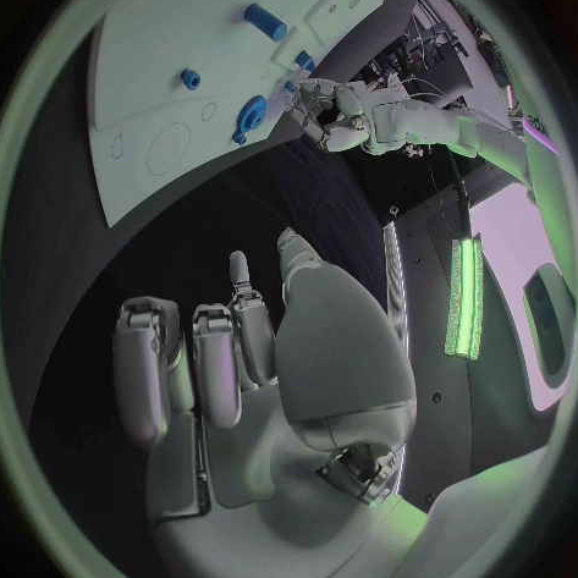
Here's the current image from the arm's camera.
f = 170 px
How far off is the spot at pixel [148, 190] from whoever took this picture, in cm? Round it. about 17 cm
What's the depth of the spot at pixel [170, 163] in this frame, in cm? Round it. about 18 cm
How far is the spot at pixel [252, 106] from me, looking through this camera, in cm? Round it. about 23 cm
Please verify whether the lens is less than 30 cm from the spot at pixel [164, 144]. yes
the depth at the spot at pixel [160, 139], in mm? about 135 mm
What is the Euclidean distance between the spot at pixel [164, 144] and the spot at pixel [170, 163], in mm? about 39 mm
